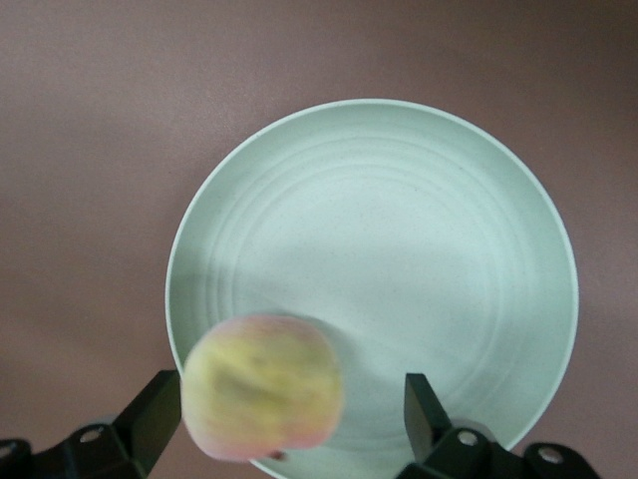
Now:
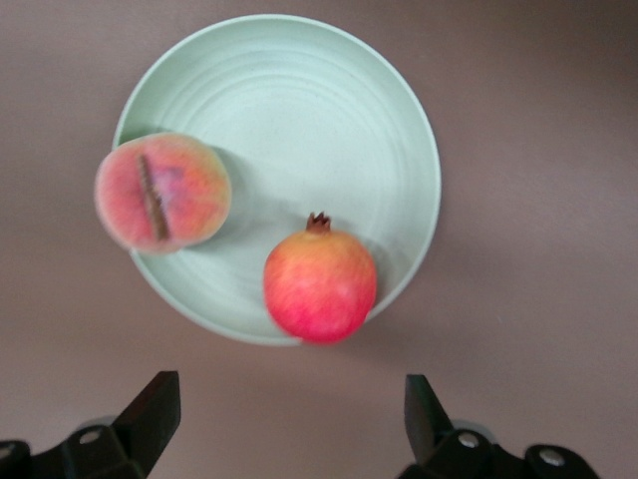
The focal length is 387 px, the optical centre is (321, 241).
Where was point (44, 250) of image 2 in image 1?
[71, 360]
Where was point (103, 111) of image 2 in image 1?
[160, 200]
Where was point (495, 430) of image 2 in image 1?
out of view
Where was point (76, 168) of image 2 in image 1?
[121, 264]
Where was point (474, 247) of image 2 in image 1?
[610, 381]
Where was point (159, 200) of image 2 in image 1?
moved
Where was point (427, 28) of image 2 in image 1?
[550, 115]
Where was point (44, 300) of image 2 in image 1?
[62, 422]
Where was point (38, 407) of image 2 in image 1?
out of view
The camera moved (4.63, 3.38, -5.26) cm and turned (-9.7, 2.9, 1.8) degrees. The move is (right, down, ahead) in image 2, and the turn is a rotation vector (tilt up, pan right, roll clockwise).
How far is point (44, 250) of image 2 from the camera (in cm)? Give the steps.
In image 1: (71, 360)
Lens distortion: small
With the camera's turn undone = (71, 360) rotated by (9.7, -2.9, -1.8) degrees = (56, 302)
Shift in y = 302 - 250 = 52 px
Pixels from centre = 302 - 241 = 61 px
Depth = (focal length · move down - pixels from centre · move ahead) / shift = (387 · 3.38 - 61 · (-5.26)) / 52 = (1308.06 - (-320.86)) / 52 = 1628.92 / 52 = 31.3 cm
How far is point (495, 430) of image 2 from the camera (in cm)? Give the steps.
In image 1: out of view, so can't triangulate
Depth by eye ≈ 35.1 cm
